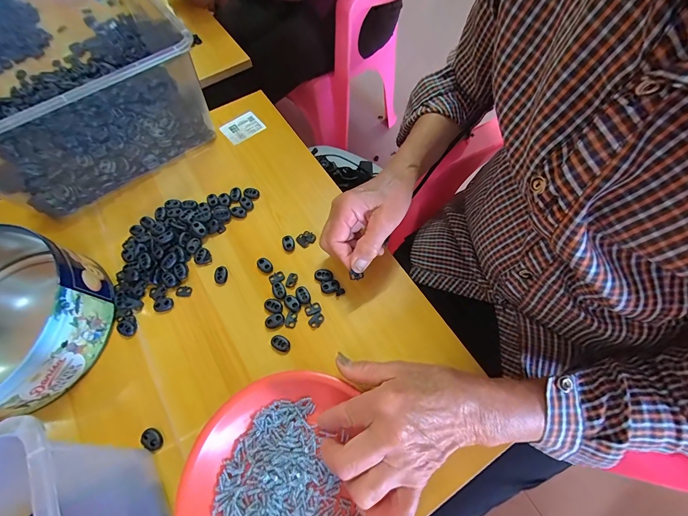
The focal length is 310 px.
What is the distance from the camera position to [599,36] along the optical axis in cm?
17.1

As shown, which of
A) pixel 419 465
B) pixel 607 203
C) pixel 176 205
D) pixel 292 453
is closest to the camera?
pixel 607 203

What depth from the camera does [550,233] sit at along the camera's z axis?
22.5 cm

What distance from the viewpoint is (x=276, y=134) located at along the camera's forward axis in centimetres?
48.1

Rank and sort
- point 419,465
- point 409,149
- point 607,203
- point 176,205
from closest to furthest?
point 607,203 → point 419,465 → point 409,149 → point 176,205

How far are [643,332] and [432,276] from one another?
217 mm

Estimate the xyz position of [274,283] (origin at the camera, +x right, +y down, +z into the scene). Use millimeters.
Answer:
(-83, 30, 371)

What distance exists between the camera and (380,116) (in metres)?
1.13

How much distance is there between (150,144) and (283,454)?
0.44 meters

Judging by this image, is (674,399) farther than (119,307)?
No

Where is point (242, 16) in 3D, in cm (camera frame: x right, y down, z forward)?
(-22.3, -53.4, 68.0)

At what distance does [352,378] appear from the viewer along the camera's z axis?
0.29 meters

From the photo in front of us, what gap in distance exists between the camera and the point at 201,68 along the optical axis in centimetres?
62.0

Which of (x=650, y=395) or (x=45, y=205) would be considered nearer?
(x=650, y=395)

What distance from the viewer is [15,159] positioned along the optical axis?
0.40m

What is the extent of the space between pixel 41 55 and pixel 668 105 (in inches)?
34.16

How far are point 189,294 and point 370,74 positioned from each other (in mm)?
856

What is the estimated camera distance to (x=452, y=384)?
0.836 feet

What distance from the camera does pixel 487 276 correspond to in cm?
37.4

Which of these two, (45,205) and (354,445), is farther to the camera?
(45,205)

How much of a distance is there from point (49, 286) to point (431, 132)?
1.757ft

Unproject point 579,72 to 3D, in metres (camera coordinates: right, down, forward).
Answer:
(0.142, -0.112, 0.186)

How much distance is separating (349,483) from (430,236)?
1.071ft
